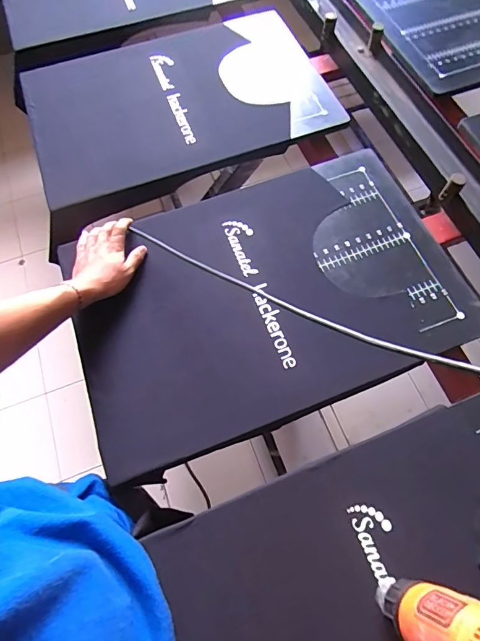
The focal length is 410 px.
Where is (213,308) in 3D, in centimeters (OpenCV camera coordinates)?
(-4.0, -1.9, 63.6)

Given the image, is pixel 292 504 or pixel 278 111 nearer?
pixel 292 504

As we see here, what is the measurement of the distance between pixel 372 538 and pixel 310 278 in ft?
1.214

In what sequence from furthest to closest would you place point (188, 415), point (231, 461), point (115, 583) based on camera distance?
point (231, 461) > point (188, 415) > point (115, 583)

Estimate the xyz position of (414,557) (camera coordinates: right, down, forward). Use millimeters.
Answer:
(213, 287, 504)

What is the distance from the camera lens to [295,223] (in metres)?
0.699

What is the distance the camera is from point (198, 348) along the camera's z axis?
2.037 ft

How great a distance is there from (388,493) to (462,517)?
3.71 inches

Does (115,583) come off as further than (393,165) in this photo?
No

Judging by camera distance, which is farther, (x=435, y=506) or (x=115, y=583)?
(x=435, y=506)

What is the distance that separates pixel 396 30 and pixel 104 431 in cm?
104.1

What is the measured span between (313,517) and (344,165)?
602mm

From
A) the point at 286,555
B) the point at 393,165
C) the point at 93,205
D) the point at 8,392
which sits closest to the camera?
the point at 286,555

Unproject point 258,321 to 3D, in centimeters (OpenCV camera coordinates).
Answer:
(2.9, 0.0, 63.1)

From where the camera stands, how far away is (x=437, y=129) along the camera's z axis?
2.523ft

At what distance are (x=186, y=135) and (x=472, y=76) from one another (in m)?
0.630

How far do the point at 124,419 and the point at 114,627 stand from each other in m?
0.271

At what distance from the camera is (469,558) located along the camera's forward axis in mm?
502

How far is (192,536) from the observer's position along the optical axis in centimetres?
52.5

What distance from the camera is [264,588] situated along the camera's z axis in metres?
0.504

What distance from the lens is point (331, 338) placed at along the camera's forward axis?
595mm

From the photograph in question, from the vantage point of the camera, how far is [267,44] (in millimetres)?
901

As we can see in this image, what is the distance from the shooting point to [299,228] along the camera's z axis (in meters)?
0.693
